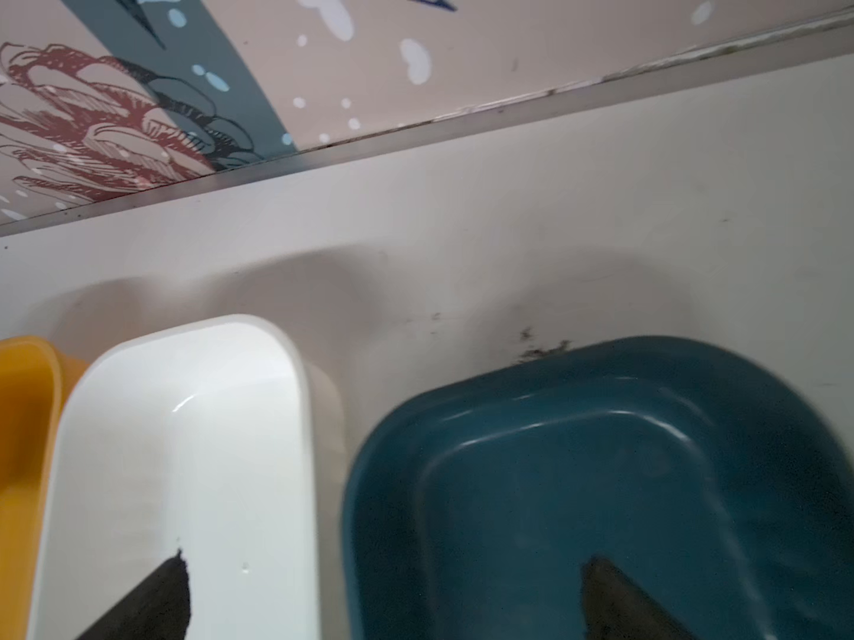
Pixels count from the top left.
The sideways correction needed to align the end effector with the white tray at (200, 429) is 5.0 inches left.
The picture puts the white tray at (200, 429) at a depth of 10.6 inches.
